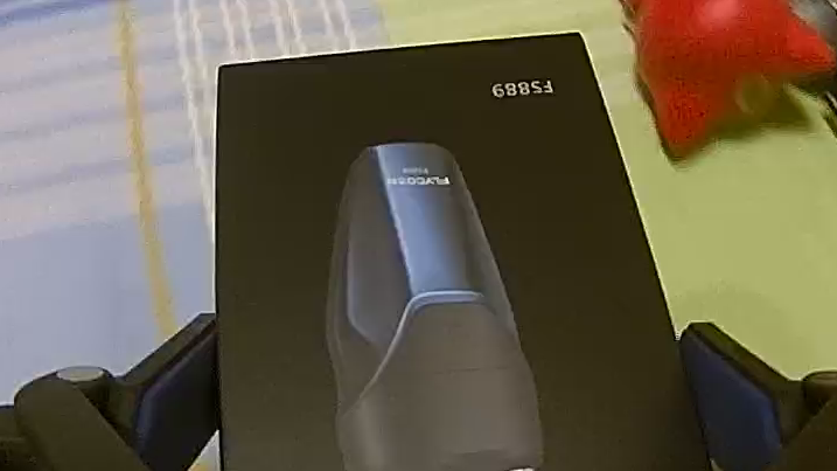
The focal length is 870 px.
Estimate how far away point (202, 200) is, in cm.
21.2
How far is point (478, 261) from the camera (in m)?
0.130
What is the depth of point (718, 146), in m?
0.241
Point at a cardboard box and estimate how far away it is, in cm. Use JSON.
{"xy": [452, 369], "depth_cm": 12.0}
